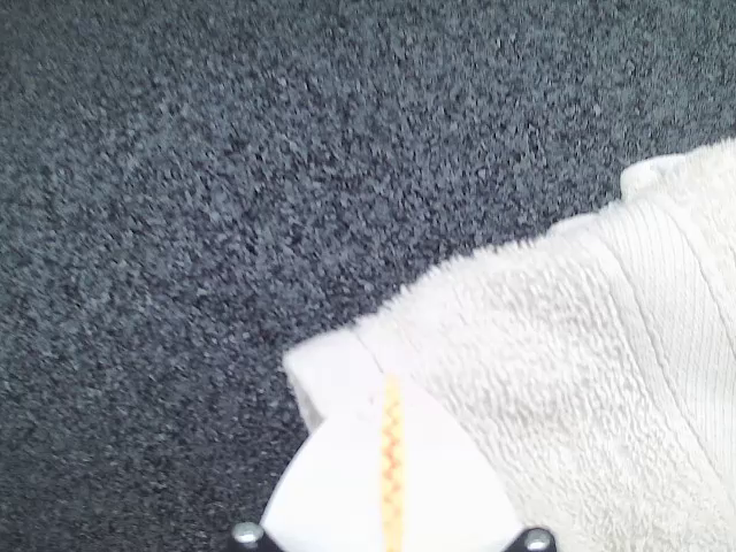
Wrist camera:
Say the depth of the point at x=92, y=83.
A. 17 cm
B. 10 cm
A.

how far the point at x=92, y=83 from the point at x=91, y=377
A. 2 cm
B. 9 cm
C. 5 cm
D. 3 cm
B.

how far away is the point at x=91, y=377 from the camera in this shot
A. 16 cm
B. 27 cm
A.

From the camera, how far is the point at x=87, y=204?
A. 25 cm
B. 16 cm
B.

